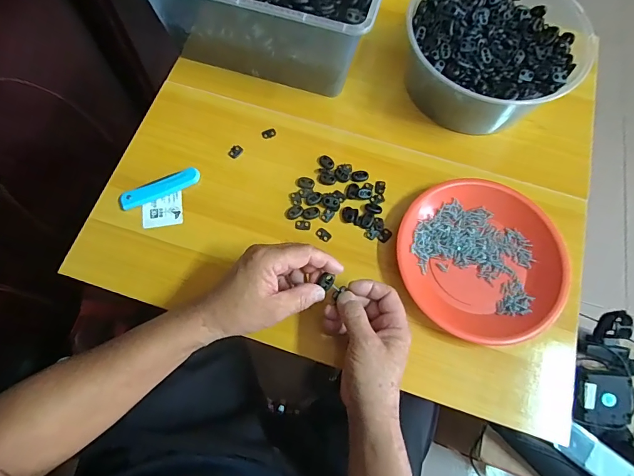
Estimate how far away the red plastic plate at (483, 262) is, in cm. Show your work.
Opposite edges: (396, 262), (569, 262)
Real size ~ 20.4 cm
Apparent size = 569 - 396 = 173 px
Focal length ~ 400 px
Depth = focal length * real size / apparent size = 400 * 20.4 / 173 = 47.2 cm
